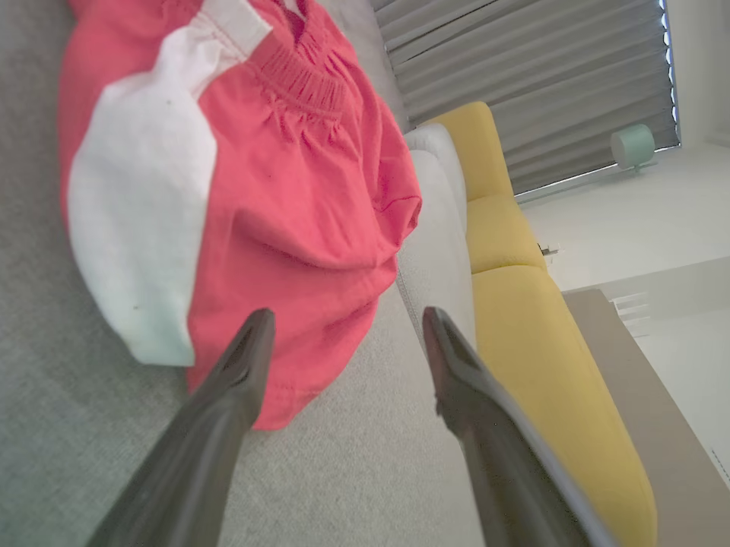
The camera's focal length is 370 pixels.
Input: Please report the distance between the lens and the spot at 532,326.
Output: I'd estimate 1.25 meters.
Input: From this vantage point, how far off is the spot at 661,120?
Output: Approximately 3.09 meters.
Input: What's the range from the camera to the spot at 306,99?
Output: Close to 0.16 meters.
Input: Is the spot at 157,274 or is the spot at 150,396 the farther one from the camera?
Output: I think the spot at 150,396.
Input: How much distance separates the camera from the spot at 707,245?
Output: 1.79 meters, roughly.
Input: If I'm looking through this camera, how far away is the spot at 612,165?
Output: It's about 3.30 meters away.
